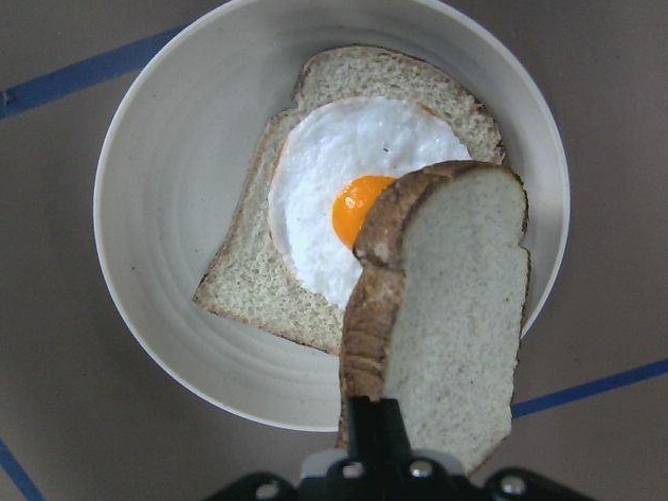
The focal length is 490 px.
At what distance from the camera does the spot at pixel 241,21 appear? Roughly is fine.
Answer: 18 cm.
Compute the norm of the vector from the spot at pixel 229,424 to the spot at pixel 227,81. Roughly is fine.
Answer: 18 cm.
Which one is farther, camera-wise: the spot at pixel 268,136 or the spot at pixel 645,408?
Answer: The spot at pixel 645,408.
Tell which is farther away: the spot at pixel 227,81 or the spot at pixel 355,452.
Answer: The spot at pixel 227,81.
